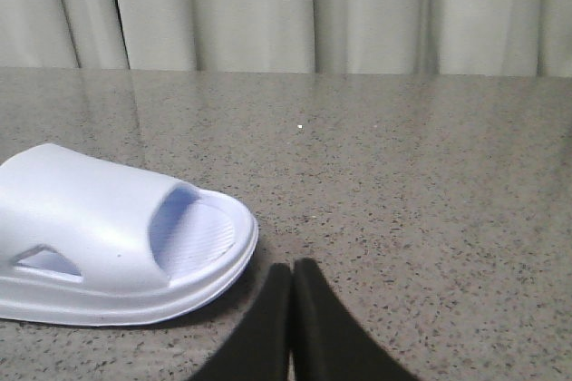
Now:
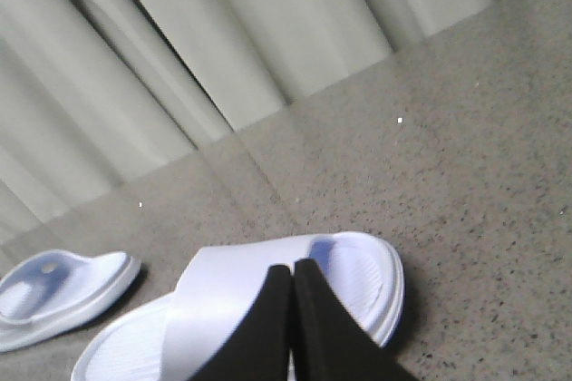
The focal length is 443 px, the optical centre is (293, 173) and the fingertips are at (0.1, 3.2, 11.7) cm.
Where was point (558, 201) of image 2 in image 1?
[407, 238]
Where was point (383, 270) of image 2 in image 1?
[239, 234]
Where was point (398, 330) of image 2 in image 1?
[223, 296]
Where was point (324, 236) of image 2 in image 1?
[191, 186]
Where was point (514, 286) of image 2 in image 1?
[346, 290]
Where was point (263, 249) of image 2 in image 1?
[120, 173]
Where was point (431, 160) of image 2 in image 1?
[315, 168]
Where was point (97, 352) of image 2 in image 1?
out of view
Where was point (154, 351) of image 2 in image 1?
out of view
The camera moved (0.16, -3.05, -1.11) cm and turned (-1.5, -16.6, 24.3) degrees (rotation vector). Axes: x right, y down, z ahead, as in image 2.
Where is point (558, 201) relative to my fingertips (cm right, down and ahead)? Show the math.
Same point in image 1: (407, 238)
Lens distortion: small
Corrected for the turn = (407, 238) rotated by (1.5, 16.6, -24.3) degrees = (573, 145)
Shift in y = 145 - 201 = -56 px
Pixels from centre = 145 - 173 = -28 px
Depth = (focal length × move down - pixels from centre × move ahead) / shift = (443 × (-3.05) - (-28) × (-1.11)) / (-56) = (-1351.15 - 31.08) / (-56) = -1382.23 / (-56) = 24.7 cm
Right of the camera = (x - centre x) × depth / focal length = (558 - 293) × 24.7 / 443 = 14.8 cm
Down from the camera = (y - centre y) × depth / focal length = (201 - 173) × 24.7 / 443 = 1.6 cm
Offset = (right, down, depth) - fingertips = (14.8, 1.6, 24.7) - (0.1, 3.2, 11.7) = (14.7, -1.6, 13.0) cm
If I closed now, would that point be between the fingertips? no
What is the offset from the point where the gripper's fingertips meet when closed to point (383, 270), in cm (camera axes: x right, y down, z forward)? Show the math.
Same point in image 1: (239, 234)
Lens distortion: small
Corrected for the turn = (239, 234) rotated by (1.5, 16.6, -24.3) degrees = (392, 213)
Shift in y = 213 - 270 = -57 px
Pixels from centre = 213 - 173 = 40 px
Depth = (focal length × move down - pixels from centre × move ahead) / shift = (443 × (-3.05) - 40 × (-1.11)) / (-57) = (-1351.15 - (-44.4)) / (-57) = -1306.75 / (-57) = 22.9 cm
Right of the camera = (x - centre x) × depth / focal length = (383 - 293) × 22.9 / 443 = 4.7 cm
Down from the camera = (y - centre y) × depth / focal length = (270 - 173) × 22.9 / 443 = 5.0 cm
Offset = (right, down, depth) - fingertips = (4.7, 5.0, 22.9) - (0.1, 3.2, 11.7) = (4.6, 1.8, 11.2) cm
If I closed now, would that point be between the fingertips? no
